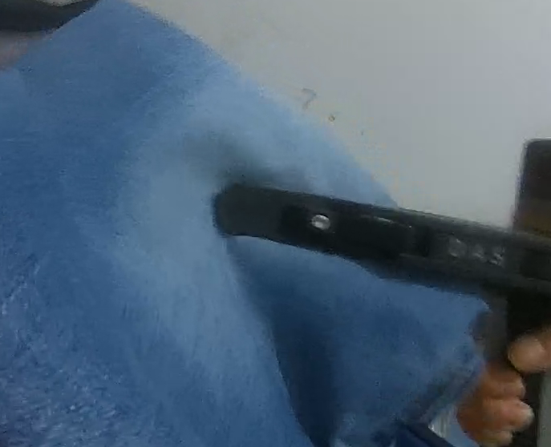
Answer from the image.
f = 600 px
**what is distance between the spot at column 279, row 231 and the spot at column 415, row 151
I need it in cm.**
89.1 cm.

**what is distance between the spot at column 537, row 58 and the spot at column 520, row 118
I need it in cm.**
11.3 cm.

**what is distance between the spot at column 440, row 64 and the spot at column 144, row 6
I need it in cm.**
50.9 cm.

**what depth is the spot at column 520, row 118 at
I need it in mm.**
988 mm.

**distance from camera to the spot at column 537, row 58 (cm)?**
94.5 cm.

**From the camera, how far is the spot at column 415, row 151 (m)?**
1.032 m.

